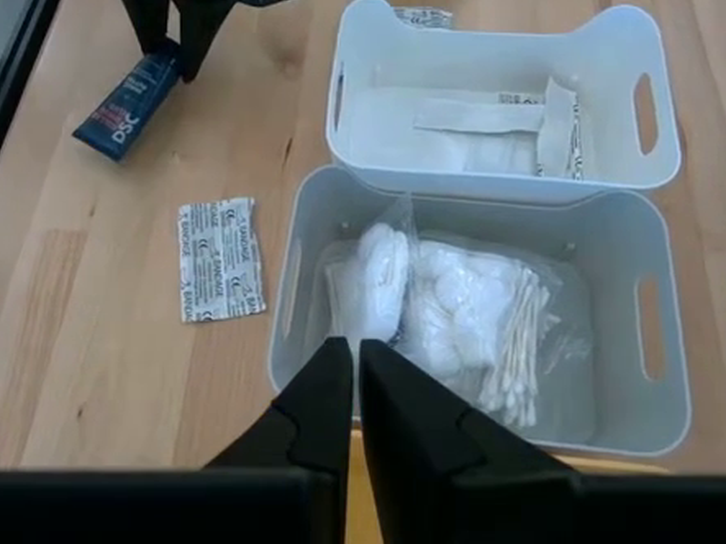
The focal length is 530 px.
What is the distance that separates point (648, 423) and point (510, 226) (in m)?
0.128

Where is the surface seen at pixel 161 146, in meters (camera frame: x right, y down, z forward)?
(-0.156, -0.097, 0.398)

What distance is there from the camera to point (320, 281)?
1.048ft

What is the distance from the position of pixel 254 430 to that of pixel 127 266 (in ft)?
1.081

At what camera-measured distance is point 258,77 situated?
42.7 centimetres

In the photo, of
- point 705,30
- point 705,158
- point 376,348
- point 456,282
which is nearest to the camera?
point 376,348

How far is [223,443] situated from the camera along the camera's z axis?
1.030ft

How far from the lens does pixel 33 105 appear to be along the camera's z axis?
413mm

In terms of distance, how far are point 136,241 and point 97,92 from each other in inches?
5.86

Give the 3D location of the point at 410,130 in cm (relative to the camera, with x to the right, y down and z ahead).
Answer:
(3.5, -10.6, 40.4)

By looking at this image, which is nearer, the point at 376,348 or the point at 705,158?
the point at 376,348

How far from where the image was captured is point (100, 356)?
1.088 feet

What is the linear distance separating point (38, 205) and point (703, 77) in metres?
0.518

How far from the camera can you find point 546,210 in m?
0.321

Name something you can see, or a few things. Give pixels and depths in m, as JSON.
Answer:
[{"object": "grey tray", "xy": [639, 366], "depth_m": 0.295}]

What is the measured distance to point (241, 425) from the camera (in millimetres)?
319

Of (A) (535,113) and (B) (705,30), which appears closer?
(A) (535,113)

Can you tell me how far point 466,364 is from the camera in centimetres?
28.5
